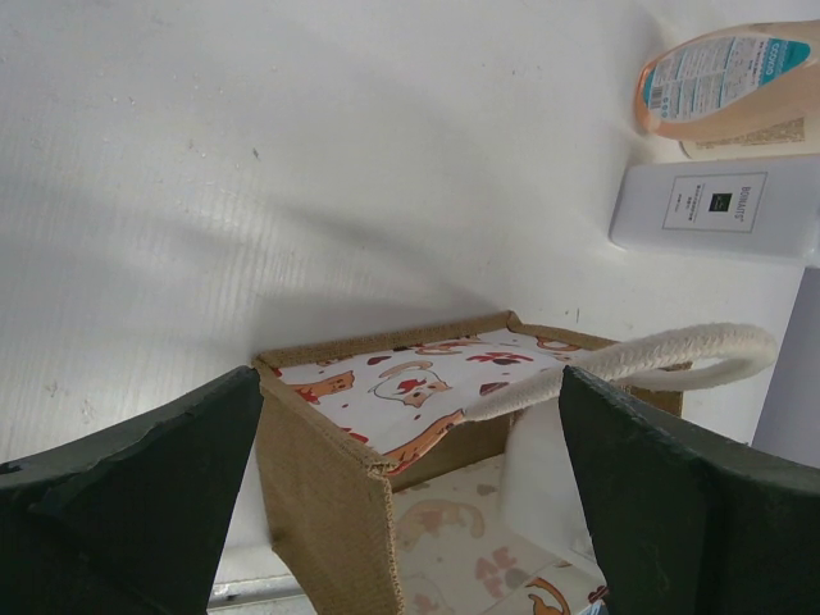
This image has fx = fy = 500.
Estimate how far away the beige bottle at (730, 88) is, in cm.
39.3
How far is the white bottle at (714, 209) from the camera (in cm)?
40.8
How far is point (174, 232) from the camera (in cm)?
27.2
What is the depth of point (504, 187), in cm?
39.2
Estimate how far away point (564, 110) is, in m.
0.411
